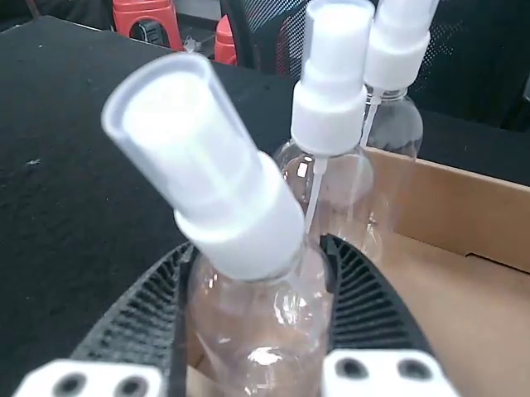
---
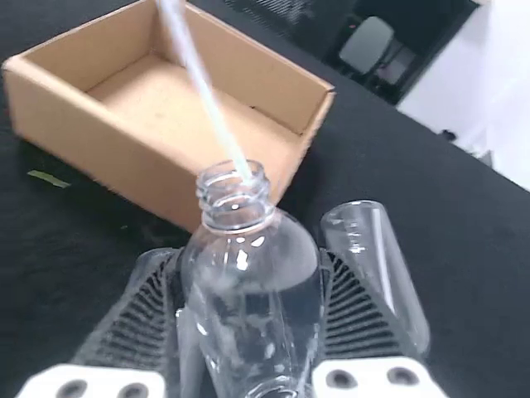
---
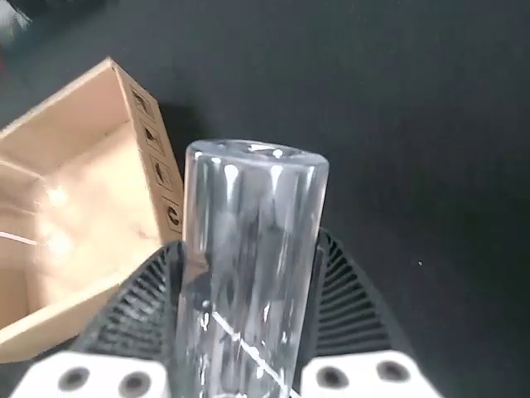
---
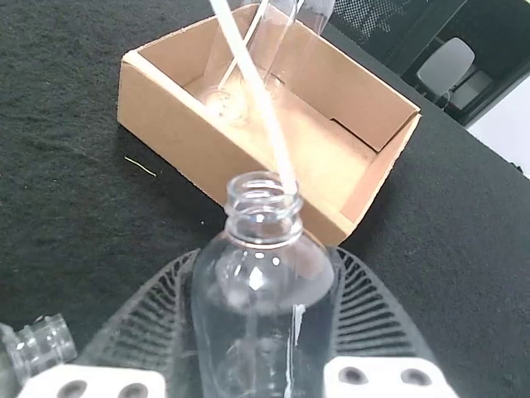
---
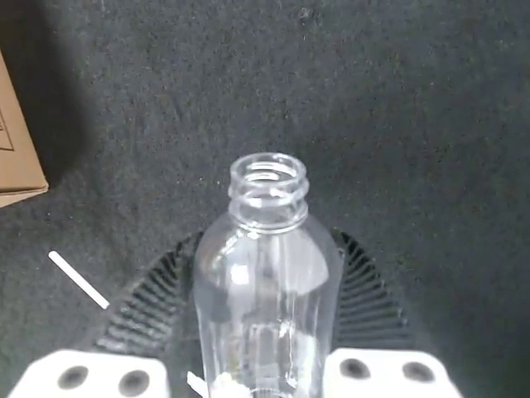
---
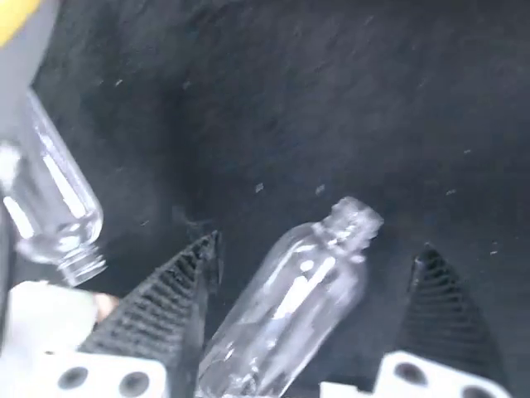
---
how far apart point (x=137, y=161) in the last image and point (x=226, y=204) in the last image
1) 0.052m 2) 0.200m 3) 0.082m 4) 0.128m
1
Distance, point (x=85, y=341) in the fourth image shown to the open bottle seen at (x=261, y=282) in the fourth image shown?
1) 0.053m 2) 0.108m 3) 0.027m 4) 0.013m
2
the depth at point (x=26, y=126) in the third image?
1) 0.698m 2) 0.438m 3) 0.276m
3
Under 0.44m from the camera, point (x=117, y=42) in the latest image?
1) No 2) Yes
2
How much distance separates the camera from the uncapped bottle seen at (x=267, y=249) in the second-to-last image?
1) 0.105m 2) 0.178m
1
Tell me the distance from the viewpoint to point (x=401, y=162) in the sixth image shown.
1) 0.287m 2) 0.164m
2
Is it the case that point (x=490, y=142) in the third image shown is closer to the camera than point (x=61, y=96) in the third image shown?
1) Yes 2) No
1
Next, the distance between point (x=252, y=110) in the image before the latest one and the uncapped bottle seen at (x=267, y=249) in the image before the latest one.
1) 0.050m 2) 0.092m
2
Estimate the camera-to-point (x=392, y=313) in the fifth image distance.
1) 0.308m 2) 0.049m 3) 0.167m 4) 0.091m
4
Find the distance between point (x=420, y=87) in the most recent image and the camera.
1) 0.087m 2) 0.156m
2
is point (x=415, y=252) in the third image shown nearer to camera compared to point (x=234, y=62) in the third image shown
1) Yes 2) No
1
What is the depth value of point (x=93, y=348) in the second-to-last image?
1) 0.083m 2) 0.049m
1
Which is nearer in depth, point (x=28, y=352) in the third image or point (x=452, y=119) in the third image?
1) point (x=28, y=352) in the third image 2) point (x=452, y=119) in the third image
2
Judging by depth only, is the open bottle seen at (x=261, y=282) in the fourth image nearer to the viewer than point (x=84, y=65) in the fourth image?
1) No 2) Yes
2
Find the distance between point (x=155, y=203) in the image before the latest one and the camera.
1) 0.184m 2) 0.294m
1
